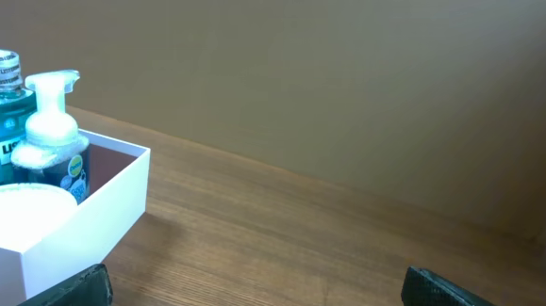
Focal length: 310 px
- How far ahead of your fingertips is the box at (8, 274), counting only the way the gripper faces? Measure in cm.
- About 8.3 centimeters, forward only.
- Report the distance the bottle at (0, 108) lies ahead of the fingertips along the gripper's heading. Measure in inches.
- 8.0 inches more.
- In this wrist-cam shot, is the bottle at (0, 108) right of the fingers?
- No.
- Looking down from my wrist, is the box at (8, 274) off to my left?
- Yes.
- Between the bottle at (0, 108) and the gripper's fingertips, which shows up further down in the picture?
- The gripper's fingertips are further down in the picture.
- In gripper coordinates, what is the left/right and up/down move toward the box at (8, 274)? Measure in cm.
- You'd move 17.3 centimeters to the left and 7.9 centimeters down.
